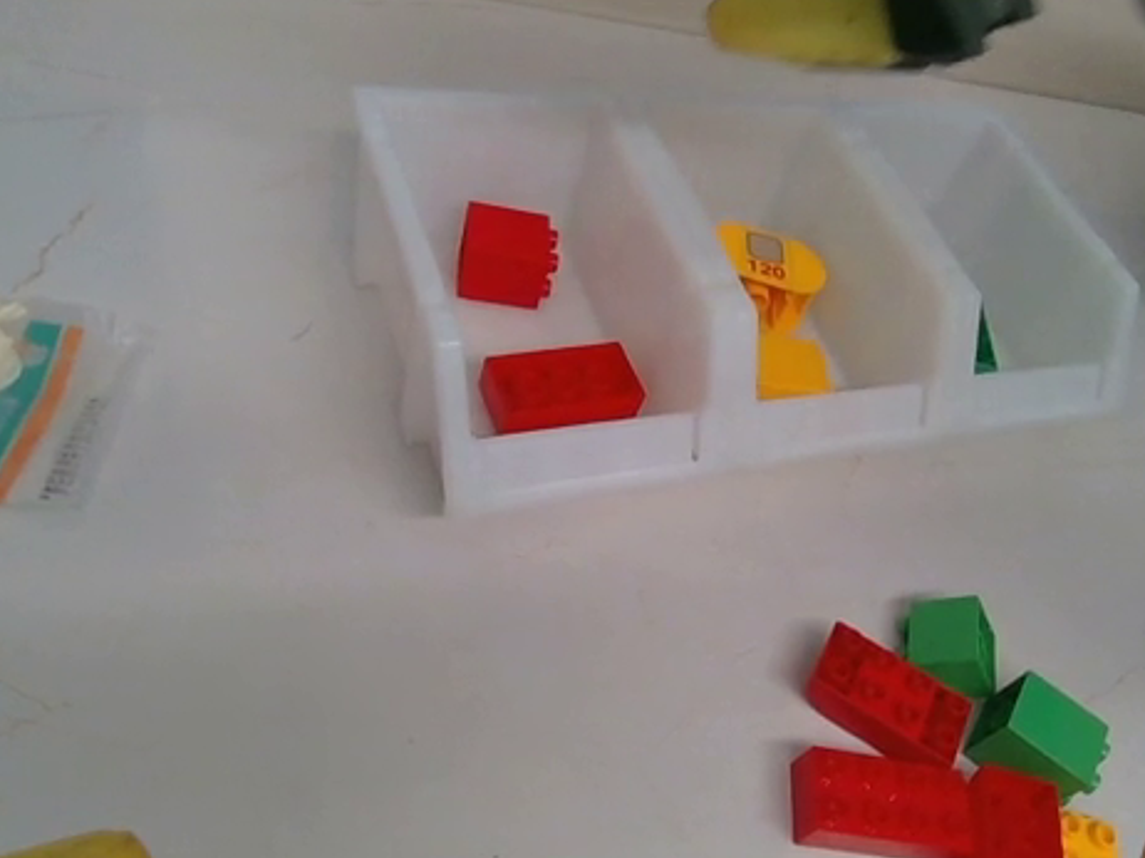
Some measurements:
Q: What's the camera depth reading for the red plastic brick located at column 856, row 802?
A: Somewhere near 34.8 cm.
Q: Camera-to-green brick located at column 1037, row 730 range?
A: Close to 37.4 cm.
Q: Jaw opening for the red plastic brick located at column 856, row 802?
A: I'd put it at 3.4 cm.
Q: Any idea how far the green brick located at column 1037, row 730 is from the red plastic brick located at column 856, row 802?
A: I'd say 8.3 cm.
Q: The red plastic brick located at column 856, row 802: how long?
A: 6.6 cm, roughly.
